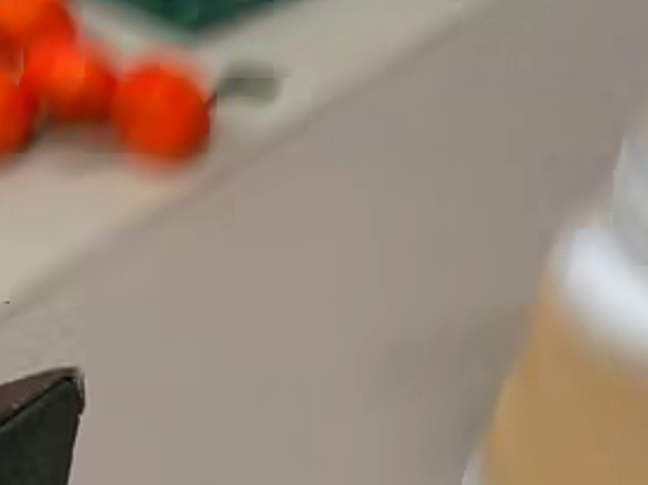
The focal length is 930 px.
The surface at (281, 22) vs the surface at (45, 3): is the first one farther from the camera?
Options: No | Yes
Yes
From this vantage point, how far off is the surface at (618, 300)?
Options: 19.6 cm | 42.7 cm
19.6 cm
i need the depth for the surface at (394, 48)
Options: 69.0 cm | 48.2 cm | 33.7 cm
48.2 cm
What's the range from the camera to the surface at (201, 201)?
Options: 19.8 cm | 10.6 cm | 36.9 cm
36.9 cm
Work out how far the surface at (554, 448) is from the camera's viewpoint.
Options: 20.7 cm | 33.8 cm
20.7 cm
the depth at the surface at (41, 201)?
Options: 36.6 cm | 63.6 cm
36.6 cm
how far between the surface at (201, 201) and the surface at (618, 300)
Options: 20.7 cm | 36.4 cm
20.7 cm
